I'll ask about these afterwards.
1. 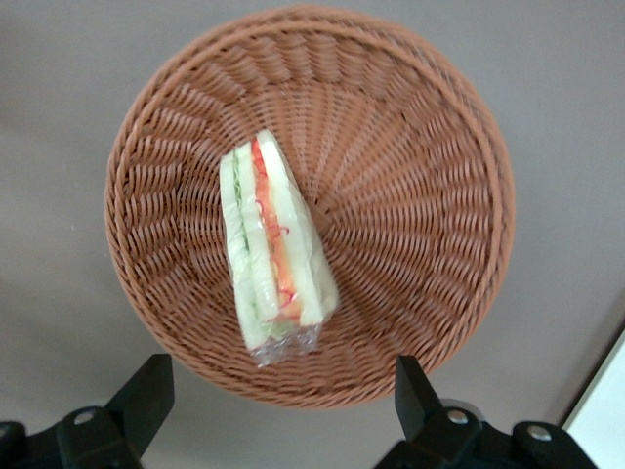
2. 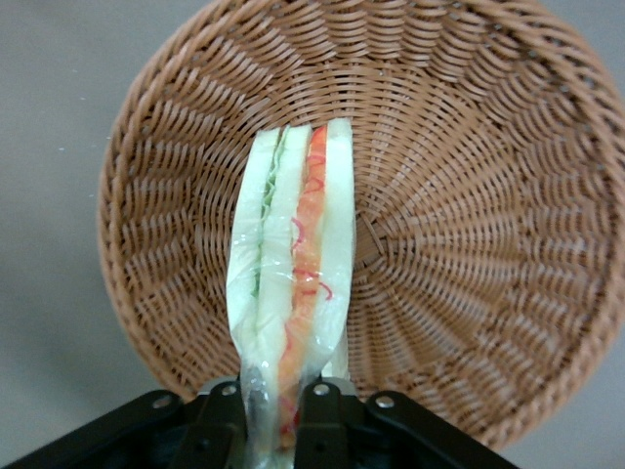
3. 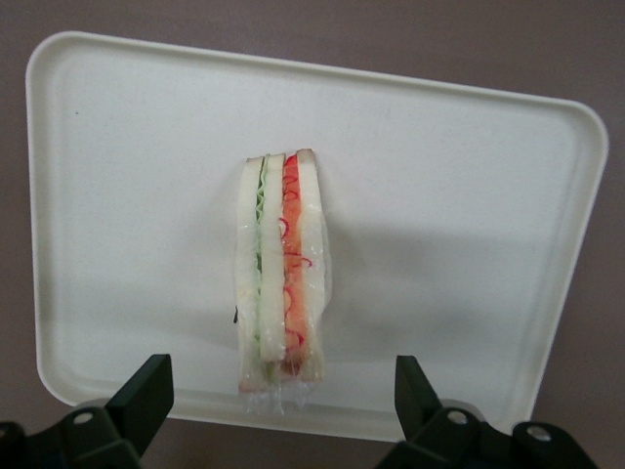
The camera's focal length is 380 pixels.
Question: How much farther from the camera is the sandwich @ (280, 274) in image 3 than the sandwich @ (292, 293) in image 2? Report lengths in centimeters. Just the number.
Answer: 6.1

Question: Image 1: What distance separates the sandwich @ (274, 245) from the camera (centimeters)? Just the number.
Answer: 23.0

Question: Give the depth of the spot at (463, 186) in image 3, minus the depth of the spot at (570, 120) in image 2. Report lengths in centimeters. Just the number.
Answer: 7.7

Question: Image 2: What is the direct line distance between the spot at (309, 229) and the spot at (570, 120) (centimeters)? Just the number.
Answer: 14.4

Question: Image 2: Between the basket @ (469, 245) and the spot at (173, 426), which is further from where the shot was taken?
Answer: basket @ (469, 245)

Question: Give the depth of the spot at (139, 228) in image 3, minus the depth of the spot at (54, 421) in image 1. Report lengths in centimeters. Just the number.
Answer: -11.8

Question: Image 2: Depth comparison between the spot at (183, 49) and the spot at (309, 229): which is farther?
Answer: spot at (183, 49)

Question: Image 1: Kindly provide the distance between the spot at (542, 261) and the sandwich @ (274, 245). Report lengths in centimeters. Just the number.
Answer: 24.1

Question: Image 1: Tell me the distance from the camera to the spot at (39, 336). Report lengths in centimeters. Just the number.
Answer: 36.3

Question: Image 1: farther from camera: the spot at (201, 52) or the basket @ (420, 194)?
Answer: basket @ (420, 194)

